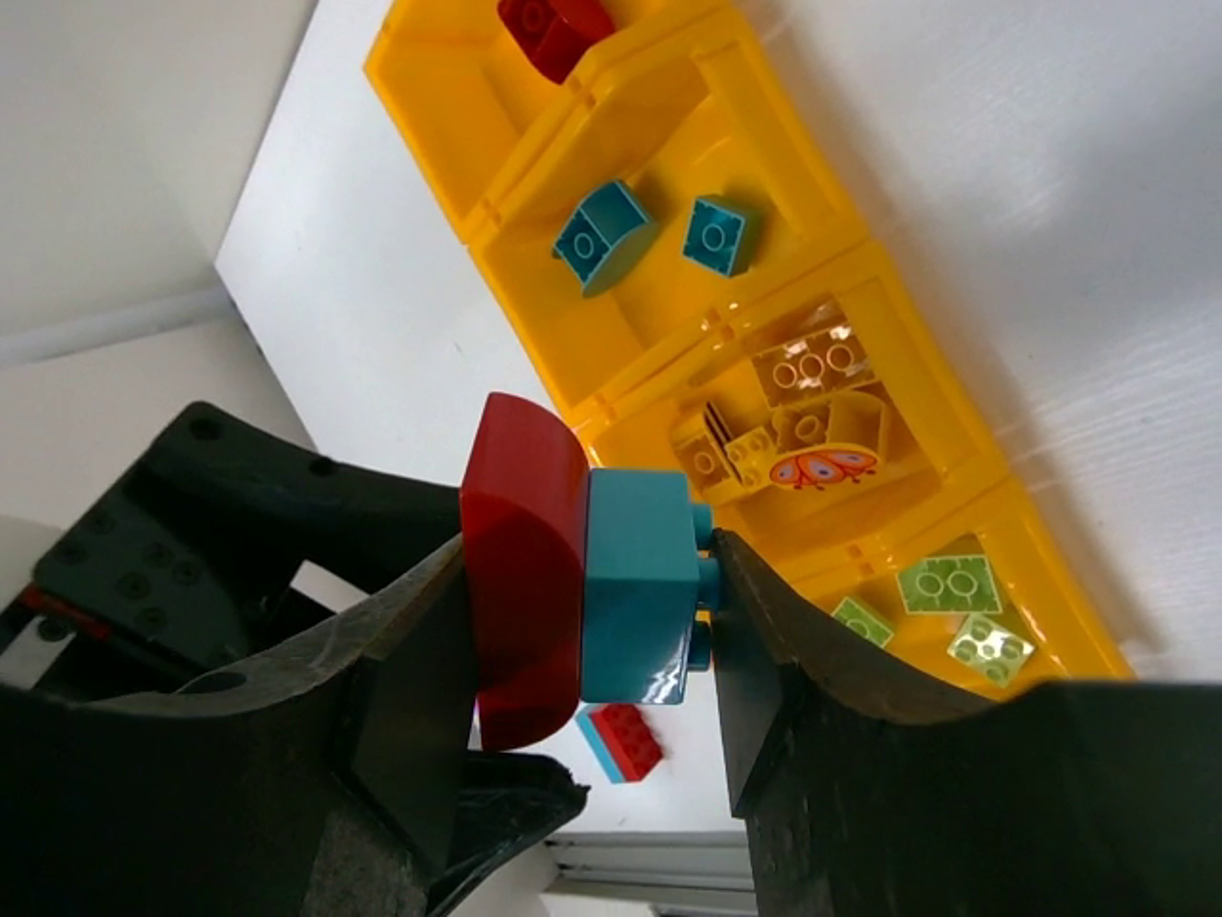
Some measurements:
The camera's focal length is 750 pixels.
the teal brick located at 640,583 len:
43 millimeters
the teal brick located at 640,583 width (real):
19 millimeters
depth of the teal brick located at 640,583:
122 millimeters
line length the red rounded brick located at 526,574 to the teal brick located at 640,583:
19 millimeters
